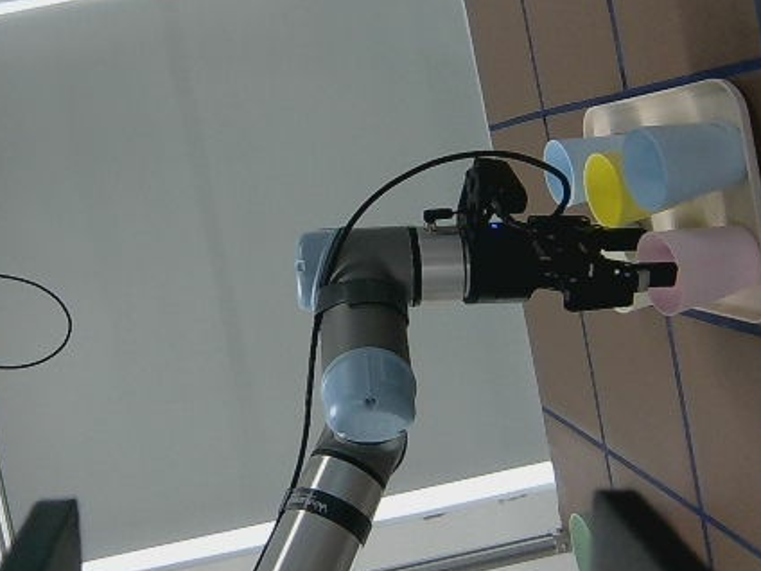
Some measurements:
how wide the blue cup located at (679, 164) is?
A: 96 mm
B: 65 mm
B: 65 mm

